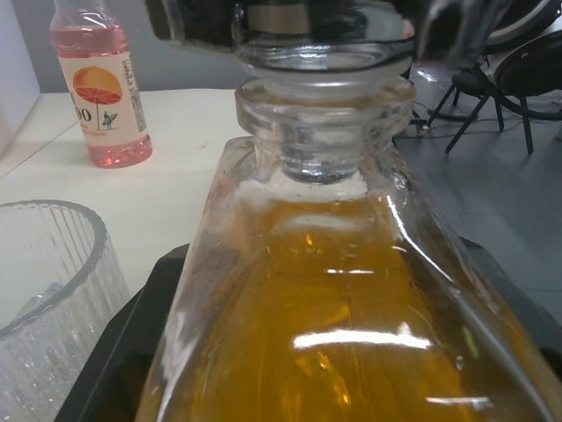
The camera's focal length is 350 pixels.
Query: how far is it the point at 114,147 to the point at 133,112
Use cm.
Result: roughly 3.9 cm
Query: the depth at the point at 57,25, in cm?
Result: roughly 29.4 cm
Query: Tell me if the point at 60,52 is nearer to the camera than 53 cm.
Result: yes
